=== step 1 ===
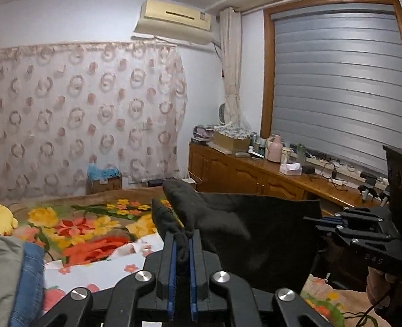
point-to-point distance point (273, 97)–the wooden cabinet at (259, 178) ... 0.85 meters
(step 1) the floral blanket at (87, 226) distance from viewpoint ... 0.94 meters
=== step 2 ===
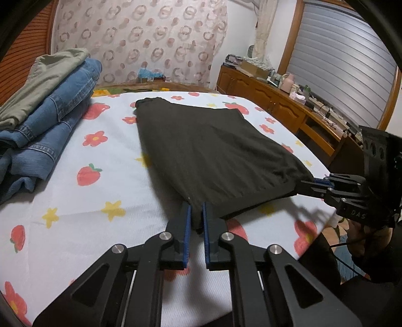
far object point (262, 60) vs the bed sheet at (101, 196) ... point (262, 60)
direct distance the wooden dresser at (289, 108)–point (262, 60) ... 0.95 meters
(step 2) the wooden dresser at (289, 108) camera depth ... 1.12 meters
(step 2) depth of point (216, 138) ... 0.23 meters
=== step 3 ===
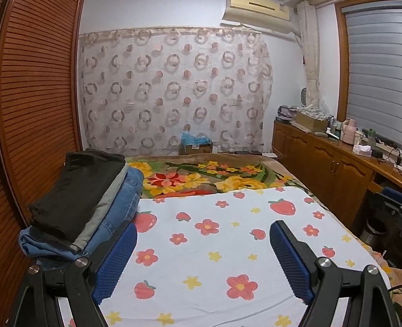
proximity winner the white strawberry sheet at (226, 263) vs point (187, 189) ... the white strawberry sheet at (226, 263)
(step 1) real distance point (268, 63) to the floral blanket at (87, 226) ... 1.99 meters
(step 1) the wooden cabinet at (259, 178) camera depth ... 1.54 meters
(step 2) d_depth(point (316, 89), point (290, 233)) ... 0.96 meters
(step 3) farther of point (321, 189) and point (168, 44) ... point (168, 44)
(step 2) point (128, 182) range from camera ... 0.16 meters
